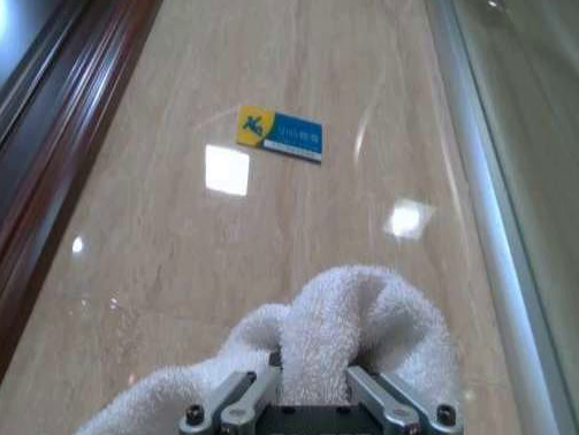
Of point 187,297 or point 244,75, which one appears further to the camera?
point 244,75

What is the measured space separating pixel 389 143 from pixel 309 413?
0.484 metres

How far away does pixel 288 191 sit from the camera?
1.609 ft

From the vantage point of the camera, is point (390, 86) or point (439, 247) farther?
point (390, 86)

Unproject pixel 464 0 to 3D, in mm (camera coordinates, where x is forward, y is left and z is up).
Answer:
(869, -398, 370)

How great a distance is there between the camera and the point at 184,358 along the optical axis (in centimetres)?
35.7

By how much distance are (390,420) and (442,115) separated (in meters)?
0.596

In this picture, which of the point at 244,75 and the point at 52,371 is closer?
the point at 52,371

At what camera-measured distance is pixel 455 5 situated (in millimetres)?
849

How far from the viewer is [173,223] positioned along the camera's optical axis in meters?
0.431

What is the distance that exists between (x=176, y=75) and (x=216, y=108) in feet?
0.238

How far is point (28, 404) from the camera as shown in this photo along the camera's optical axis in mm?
319

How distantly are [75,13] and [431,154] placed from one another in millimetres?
675

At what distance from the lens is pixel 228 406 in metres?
0.136

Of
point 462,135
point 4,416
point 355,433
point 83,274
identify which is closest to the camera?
point 355,433

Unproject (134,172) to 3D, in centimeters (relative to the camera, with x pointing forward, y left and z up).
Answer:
(45.5, 18.8, 4.1)

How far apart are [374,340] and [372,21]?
67.2cm

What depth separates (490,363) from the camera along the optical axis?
422 mm

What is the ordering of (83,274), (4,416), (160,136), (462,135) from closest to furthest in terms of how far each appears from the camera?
(4,416) → (83,274) → (160,136) → (462,135)

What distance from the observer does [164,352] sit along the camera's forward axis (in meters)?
0.357

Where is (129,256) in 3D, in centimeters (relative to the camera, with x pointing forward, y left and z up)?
(40.3, 17.3, -3.1)

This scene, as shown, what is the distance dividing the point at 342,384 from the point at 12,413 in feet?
1.001

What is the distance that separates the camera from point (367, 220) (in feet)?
1.619
